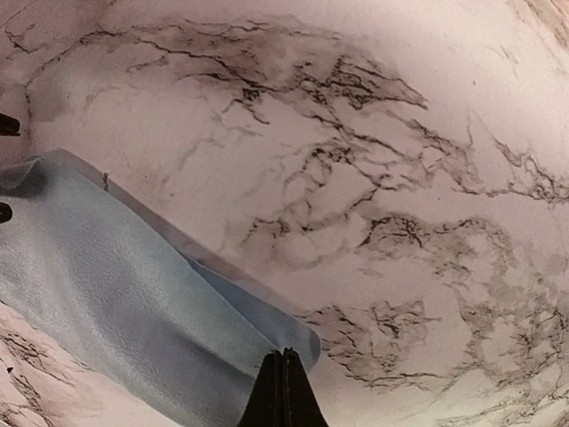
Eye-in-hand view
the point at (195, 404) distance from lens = 0.104 m
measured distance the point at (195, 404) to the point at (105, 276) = 0.062 m
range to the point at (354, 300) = 0.108 m
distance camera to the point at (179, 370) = 0.103 m
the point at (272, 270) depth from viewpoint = 0.103 m
